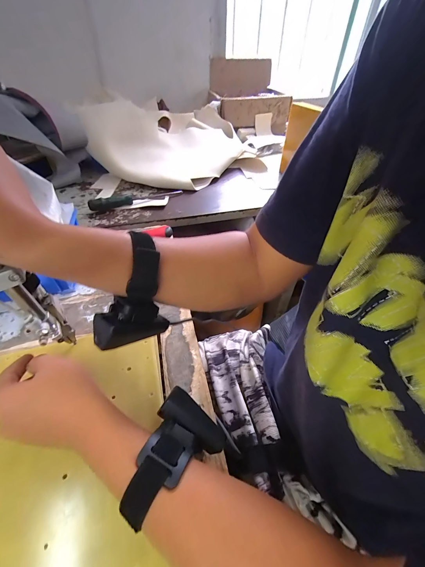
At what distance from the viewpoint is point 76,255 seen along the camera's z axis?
19.2 cm

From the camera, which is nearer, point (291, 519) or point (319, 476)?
point (291, 519)

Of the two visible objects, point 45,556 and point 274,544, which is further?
point 45,556

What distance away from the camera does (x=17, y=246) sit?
0.166m

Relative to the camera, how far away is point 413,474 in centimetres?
15.5

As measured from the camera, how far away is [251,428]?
1.218 feet

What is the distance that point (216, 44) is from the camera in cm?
101.3

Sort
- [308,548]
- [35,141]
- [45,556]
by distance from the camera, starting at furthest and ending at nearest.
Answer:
[35,141], [45,556], [308,548]

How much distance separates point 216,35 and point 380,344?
133.4 cm

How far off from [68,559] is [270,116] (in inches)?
50.74

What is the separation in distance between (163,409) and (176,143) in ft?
2.927

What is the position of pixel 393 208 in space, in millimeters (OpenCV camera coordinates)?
(114, -47, 152)

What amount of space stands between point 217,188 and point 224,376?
0.580 m

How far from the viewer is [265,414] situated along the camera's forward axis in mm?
370

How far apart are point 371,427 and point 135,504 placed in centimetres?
18.9

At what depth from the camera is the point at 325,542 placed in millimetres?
163

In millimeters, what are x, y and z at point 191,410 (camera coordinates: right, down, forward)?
(-21, 127, 240)

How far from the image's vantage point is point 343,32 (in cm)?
118.5

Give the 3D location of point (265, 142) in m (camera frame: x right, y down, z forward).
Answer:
(0.234, -0.622, 1.064)

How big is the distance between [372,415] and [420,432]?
0.037 metres

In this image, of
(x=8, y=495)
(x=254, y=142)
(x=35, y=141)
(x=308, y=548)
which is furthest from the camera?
(x=254, y=142)

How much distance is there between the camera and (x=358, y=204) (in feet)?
0.645

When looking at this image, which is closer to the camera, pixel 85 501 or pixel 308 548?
pixel 308 548
